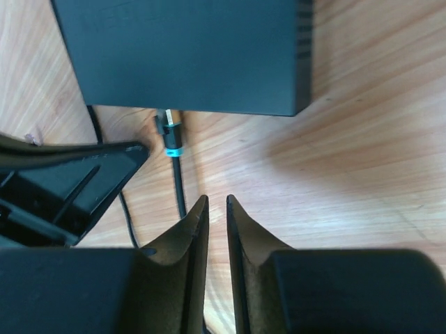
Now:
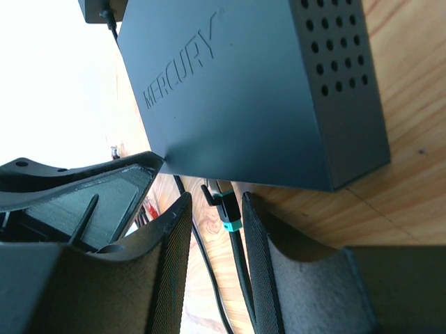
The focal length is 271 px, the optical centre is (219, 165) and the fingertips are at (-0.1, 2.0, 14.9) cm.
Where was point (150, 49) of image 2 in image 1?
out of view
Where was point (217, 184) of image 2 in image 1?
[170, 115]
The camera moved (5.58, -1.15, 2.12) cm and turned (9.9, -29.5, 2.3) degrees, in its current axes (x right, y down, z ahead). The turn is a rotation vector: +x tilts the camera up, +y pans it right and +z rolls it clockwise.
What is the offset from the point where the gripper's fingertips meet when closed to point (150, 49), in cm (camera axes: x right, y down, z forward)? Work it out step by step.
Match in image 1: out of view, so can't triangulate
Estimated depth ≈ 13.8 cm
Right of the camera = (x - centre x) · depth / focal length = (150 - 219) · 13.8 / 271 = -3.5 cm
Down from the camera = (y - centre y) · depth / focal length = (49 - 165) · 13.8 / 271 = -5.9 cm
From the fingertips = (right, down, depth) - fingertips = (-3.5, -5.9, 13.8) - (-0.1, 2.0, 14.9) = (-3.4, -7.9, -1.1) cm
Would closing now pinch that exact spot? no
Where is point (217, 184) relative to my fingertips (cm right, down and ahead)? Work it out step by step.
Match in image 1: (170, 115)
Lens distortion: small
Corrected for the turn = (170, 115) rotated by (-9.9, 29.5, -2.3) degrees = (313, 161)
Parallax in x = 313 - 217 = 96 px
Pixels from centre = 313 - 219 = 94 px
Depth = (focal length · move right - pixels from centre · move ahead) / parallax = (271 · 5.58 - 94 · 2.12) / 96 = (1512.18 - 199.28) / 96 = 1312.9 / 96 = 13.7 cm
Right of the camera = (x - centre x) · depth / focal length = (217 - 219) · 13.7 / 271 = -0.1 cm
Down from the camera = (y - centre y) · depth / focal length = (184 - 165) · 13.7 / 271 = 1.0 cm
From the fingertips = (right, down, depth) - fingertips = (-0.1, 1.0, 13.7) - (-0.1, 2.0, 14.9) = (0.0, -1.0, -1.2) cm
Would closing now pinch that exact spot? maybe
